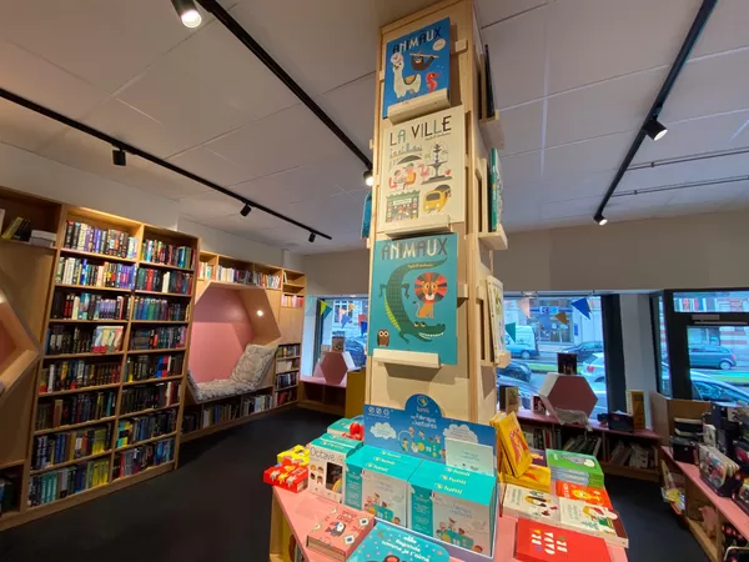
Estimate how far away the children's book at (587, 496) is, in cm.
121.2
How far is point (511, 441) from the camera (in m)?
1.272
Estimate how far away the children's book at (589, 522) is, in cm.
104.4
